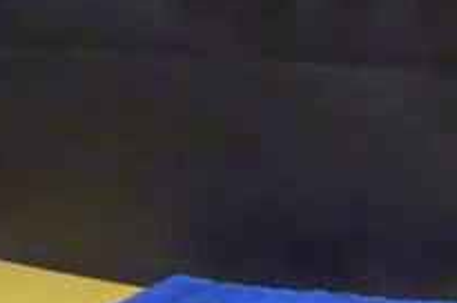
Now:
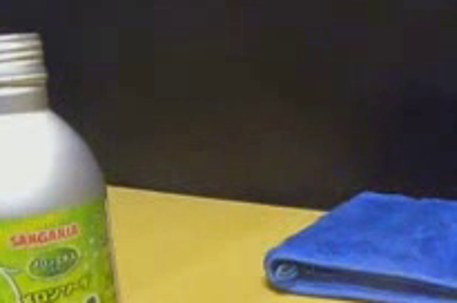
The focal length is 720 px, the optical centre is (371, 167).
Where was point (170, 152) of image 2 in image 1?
[18, 228]
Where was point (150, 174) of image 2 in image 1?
[0, 246]
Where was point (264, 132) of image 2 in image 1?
[91, 218]
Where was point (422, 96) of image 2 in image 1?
[219, 196]
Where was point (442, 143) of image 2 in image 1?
[235, 236]
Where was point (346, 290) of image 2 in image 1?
out of view
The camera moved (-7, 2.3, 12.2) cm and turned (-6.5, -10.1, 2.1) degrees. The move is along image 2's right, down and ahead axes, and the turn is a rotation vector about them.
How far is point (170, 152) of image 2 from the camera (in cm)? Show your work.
Same point in image 1: (18, 228)
Lens distortion: too large to triangulate
Depth by eye ≈ 73.1 cm
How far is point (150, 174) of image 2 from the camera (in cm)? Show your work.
Same point in image 1: (0, 246)
Lens distortion: too large to triangulate
Depth by eye ≈ 75.2 cm
